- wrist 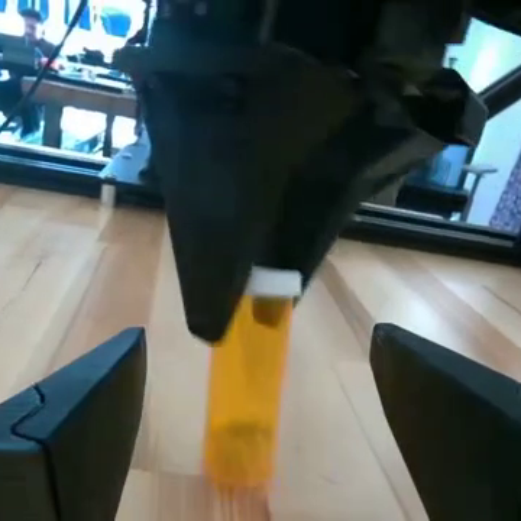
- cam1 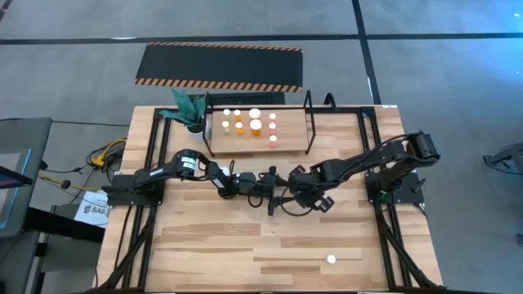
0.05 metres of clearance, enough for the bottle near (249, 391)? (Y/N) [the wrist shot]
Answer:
Y
